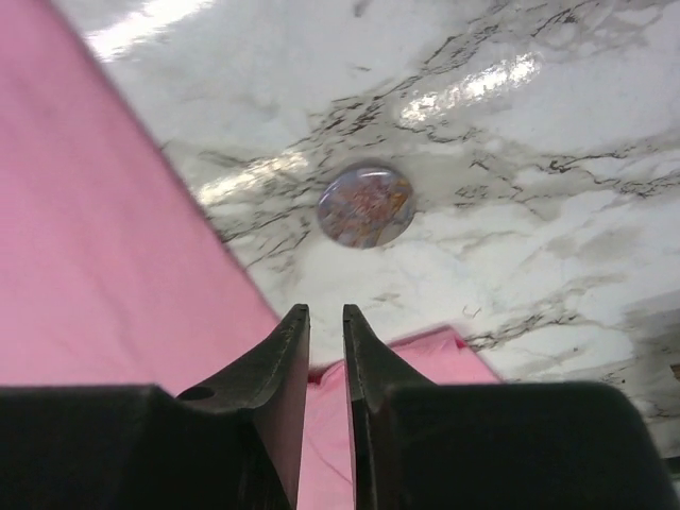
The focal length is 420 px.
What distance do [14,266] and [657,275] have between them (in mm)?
329

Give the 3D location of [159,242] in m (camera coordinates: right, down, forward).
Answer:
(-0.088, -0.007, 0.200)

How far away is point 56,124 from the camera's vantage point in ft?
0.534

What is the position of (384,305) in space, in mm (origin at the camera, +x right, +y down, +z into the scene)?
(22, 26, 227)

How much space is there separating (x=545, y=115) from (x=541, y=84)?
0.013m

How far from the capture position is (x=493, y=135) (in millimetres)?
167

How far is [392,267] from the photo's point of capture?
0.210m

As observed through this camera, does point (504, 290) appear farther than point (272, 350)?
Yes

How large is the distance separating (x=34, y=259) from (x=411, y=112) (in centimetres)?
19.5

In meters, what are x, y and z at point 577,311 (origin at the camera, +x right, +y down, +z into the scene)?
(0.131, 0.030, 0.231)

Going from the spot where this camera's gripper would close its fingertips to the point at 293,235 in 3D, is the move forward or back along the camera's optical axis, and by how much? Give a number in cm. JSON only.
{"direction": "forward", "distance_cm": 4.8}

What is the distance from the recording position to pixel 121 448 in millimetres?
31

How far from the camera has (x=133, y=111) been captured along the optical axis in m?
0.160

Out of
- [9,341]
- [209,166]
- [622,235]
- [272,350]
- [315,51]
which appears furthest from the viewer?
[9,341]

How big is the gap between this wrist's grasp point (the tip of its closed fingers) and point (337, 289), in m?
0.070

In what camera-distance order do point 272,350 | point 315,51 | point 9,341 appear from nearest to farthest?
point 272,350 < point 315,51 < point 9,341

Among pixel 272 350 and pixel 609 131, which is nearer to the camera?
pixel 272 350

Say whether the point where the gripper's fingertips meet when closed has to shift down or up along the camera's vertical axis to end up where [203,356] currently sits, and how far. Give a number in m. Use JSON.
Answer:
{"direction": "down", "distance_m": 0.041}

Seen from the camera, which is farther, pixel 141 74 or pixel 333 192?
pixel 333 192

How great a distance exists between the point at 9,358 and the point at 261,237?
191 mm

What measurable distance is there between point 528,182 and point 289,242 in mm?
111

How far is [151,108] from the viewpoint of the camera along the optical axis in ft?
0.523

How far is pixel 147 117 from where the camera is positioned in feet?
0.530

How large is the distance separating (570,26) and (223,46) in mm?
120

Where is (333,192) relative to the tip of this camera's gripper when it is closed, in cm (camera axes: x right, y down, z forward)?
(0.2, -4.8, 3.4)

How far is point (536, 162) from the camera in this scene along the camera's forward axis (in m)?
0.174

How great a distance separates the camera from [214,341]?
0.806 ft
